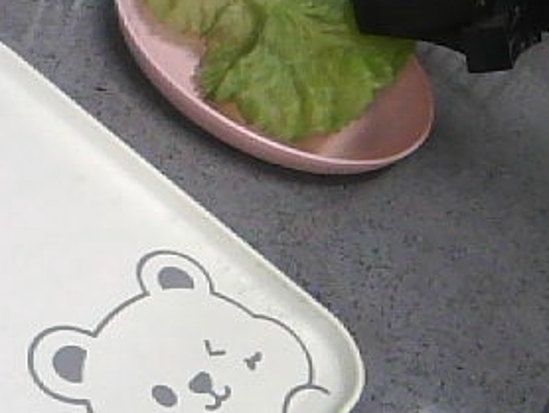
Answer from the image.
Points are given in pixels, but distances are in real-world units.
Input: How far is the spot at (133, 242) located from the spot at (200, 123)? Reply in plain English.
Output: Approximately 8.9 centimeters.
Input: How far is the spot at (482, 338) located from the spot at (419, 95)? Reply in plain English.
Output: Approximately 16.5 centimeters.
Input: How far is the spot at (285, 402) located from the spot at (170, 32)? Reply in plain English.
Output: Approximately 23.3 centimeters.
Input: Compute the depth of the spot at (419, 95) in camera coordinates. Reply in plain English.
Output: 58.3 centimeters.
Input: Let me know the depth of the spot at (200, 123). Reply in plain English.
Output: Close to 48.8 centimeters.
